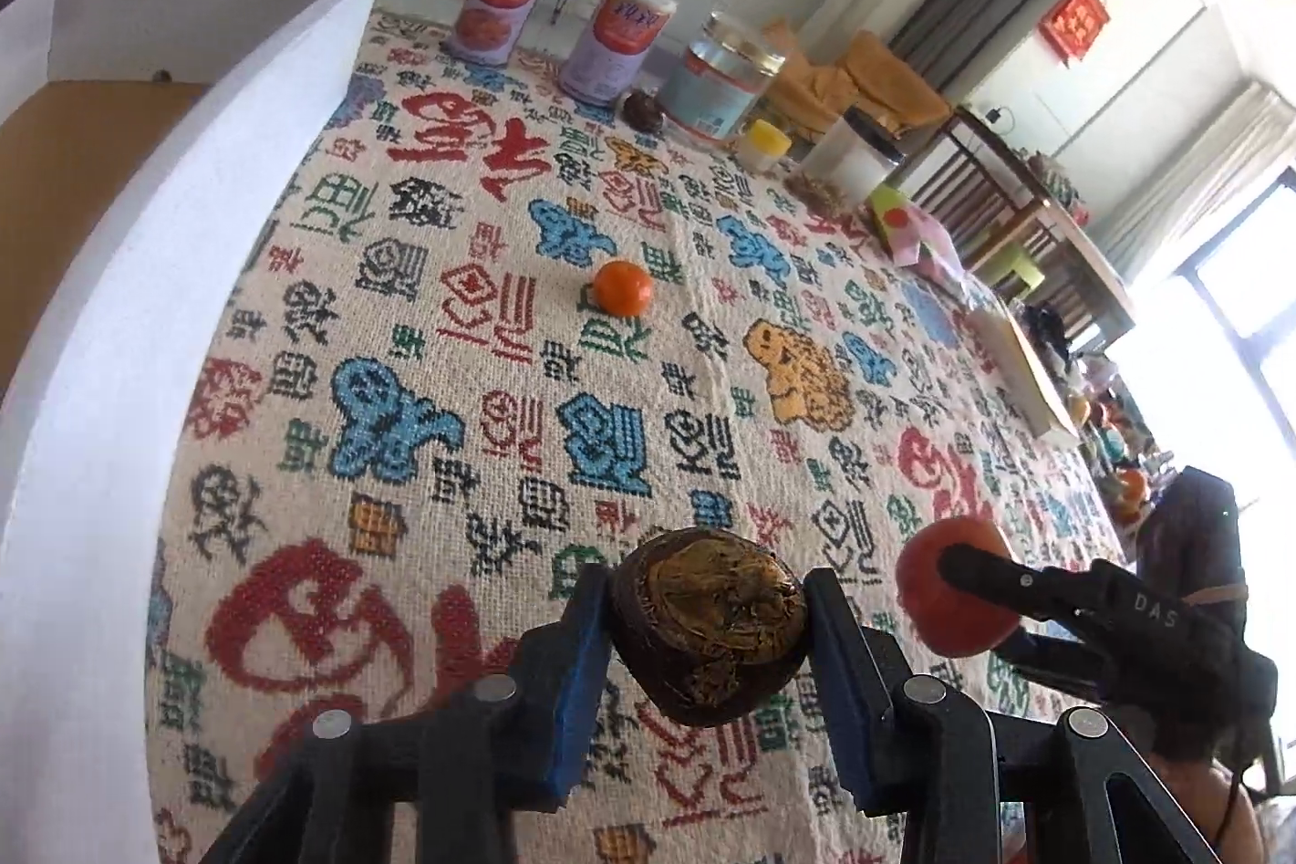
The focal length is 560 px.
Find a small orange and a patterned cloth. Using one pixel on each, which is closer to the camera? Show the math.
Small orange: at (623, 287), depth ~ 29.5 cm
Patterned cloth: at (420, 428), depth ~ 21.0 cm
Compare the depths: 21.0 < 29.5
Answer: patterned cloth
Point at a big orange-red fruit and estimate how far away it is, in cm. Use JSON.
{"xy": [952, 621], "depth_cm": 21.2}
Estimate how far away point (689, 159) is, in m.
0.485
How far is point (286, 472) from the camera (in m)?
0.166
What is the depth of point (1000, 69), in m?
1.896
